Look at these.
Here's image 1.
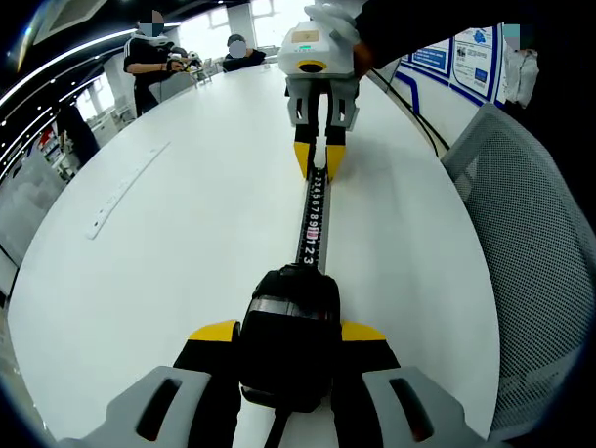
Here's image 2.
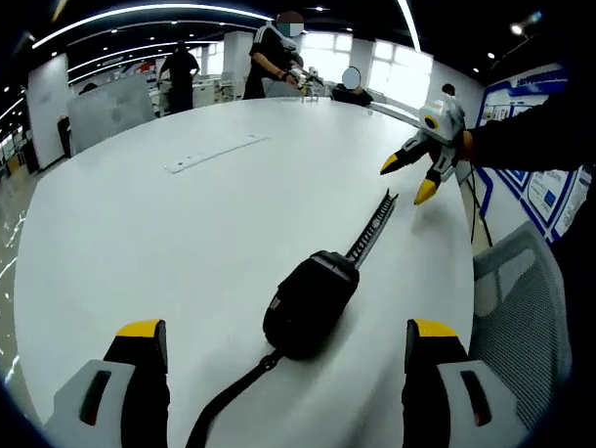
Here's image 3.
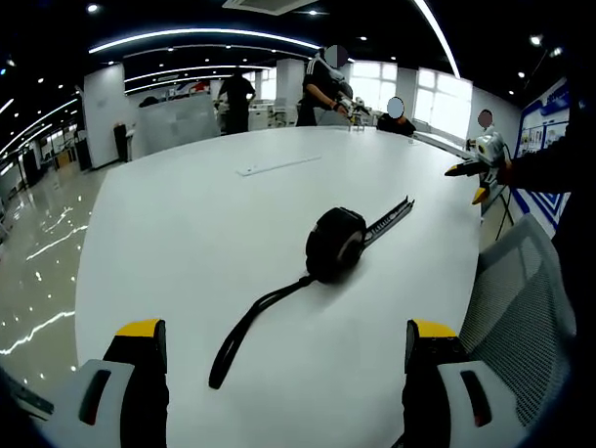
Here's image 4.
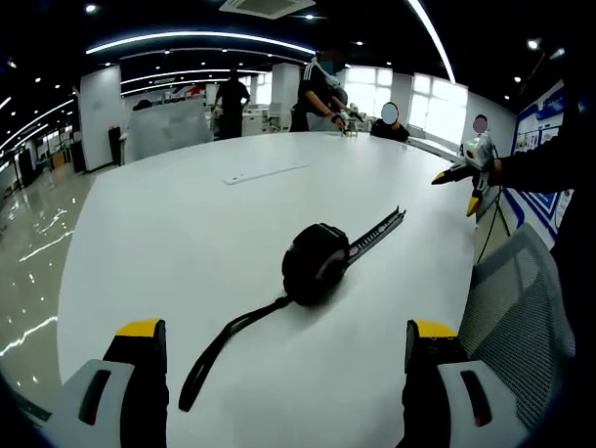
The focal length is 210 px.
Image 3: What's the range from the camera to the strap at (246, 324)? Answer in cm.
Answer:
about 19.9 centimeters
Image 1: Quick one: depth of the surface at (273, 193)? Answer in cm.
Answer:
about 25.3 centimeters
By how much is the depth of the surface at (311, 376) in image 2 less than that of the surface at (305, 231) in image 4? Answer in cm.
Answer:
7.9 centimeters
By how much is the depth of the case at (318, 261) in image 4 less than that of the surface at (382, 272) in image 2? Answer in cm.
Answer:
3.9 centimeters
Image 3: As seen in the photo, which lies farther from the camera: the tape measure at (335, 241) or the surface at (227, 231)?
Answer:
the surface at (227, 231)
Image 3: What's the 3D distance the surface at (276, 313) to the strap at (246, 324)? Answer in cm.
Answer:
about 3.8 centimeters
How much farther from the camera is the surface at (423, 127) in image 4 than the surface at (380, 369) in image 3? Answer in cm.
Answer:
407.7 centimeters
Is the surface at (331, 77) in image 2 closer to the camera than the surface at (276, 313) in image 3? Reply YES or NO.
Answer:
NO
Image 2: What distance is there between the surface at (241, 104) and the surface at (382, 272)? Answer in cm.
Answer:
about 113.6 centimeters
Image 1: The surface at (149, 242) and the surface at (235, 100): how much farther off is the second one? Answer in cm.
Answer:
about 36.7 centimeters
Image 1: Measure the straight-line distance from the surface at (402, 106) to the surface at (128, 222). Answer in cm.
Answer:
about 315.7 centimeters
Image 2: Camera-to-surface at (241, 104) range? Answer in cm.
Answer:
about 99.9 centimeters
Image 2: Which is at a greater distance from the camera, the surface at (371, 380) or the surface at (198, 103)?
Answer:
the surface at (198, 103)
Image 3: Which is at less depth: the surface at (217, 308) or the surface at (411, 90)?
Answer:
the surface at (217, 308)
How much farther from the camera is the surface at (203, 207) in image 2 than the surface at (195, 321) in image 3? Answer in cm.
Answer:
9.4 centimeters
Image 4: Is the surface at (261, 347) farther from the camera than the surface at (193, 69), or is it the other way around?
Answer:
the surface at (193, 69)
